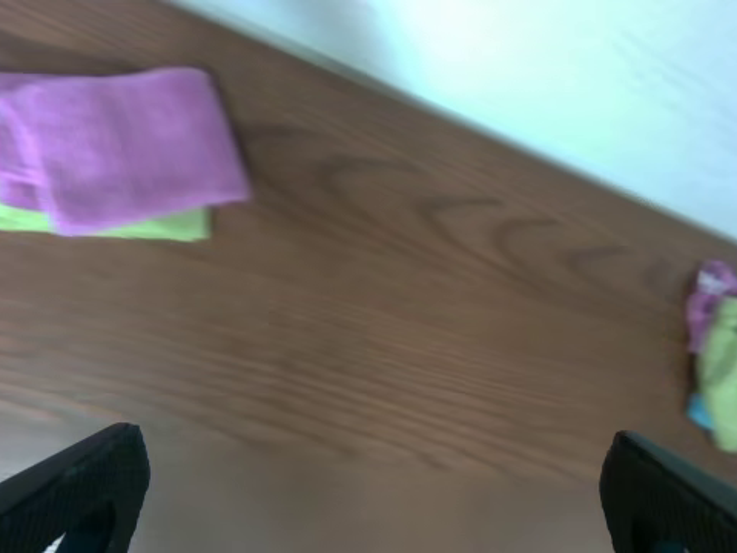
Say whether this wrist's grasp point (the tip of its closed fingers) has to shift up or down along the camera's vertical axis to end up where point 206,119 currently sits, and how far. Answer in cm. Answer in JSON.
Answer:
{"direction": "up", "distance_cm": 15.2}

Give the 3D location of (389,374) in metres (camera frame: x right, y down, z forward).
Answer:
(0.020, 0.092, 0.473)

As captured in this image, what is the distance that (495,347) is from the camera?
52.5cm

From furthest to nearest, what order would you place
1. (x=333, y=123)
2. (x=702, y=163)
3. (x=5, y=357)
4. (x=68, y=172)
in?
1. (x=702, y=163)
2. (x=333, y=123)
3. (x=5, y=357)
4. (x=68, y=172)

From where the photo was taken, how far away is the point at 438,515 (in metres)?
0.475

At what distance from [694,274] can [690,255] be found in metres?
0.026

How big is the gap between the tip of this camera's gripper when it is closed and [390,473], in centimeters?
39.6

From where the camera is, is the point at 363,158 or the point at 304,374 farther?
the point at 363,158

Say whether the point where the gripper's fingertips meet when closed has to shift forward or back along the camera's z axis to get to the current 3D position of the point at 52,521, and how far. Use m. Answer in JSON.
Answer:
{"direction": "back", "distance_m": 0.026}

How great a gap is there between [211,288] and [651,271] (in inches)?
21.39

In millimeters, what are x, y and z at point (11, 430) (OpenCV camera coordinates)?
(-255, 110, 353)

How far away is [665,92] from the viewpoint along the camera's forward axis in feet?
1.603

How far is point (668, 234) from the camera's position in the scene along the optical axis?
661mm

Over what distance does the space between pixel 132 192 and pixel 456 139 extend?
0.338 metres

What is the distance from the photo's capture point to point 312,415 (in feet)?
1.442

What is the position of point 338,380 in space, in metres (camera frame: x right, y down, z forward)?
(-0.027, 0.094, 0.453)

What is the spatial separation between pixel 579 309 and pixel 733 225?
330 mm

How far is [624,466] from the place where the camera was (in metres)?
0.088

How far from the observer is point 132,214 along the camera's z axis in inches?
13.41

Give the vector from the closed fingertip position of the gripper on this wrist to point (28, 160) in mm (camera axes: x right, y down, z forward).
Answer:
(-215, -107, 219)

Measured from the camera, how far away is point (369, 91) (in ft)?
1.659

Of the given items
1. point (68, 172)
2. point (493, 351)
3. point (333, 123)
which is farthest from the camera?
point (493, 351)

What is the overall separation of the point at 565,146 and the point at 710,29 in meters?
0.201

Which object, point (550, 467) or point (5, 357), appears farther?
point (550, 467)

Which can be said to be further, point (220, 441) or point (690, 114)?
point (690, 114)

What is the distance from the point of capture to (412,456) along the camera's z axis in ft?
1.548

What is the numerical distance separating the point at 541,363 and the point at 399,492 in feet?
0.688
